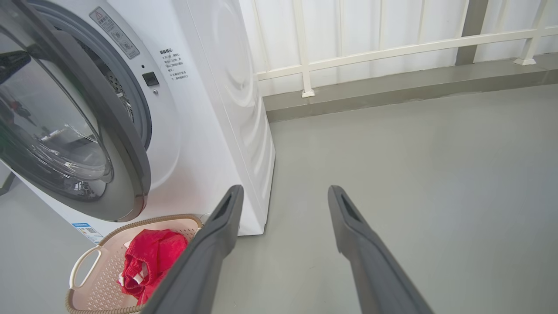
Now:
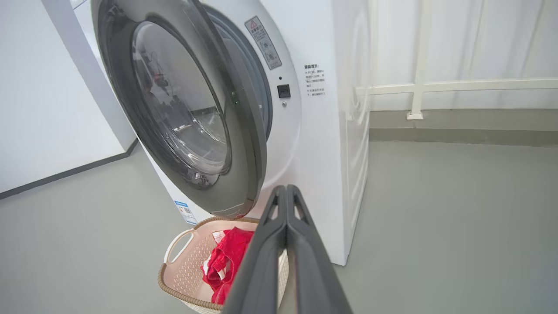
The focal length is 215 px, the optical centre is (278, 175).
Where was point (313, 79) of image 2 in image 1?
[172, 63]
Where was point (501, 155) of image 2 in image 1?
[376, 114]
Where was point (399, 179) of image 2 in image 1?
[303, 150]
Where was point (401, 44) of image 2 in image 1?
[283, 29]
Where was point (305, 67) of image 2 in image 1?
[160, 52]
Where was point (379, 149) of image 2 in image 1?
[285, 128]
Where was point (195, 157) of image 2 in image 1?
[73, 165]
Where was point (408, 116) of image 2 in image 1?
[302, 94]
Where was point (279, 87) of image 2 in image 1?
[144, 75]
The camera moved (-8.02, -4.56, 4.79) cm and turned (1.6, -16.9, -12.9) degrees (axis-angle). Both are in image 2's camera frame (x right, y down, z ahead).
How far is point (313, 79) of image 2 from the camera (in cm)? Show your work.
In image 1: (172, 63)
Lens distortion: small
With the camera's turn undone = (172, 63) rotated by (-1.6, 16.9, 12.9) degrees = (267, 66)
Shift in x = 267 - 313 = -46 px
Pixels from centre = 267 - 278 = -11 px
Depth = (focal length × move right - pixels from centre × move ahead) / shift = (215 × (-8.02) - (-11) × 4.79) / (-46) = (-1724.3 - (-52.69)) / (-46) = -1671.61 / (-46) = 36.3 cm
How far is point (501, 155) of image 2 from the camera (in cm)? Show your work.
In image 1: (376, 114)
Lens distortion: too large to triangulate
Depth ≈ 90.6 cm
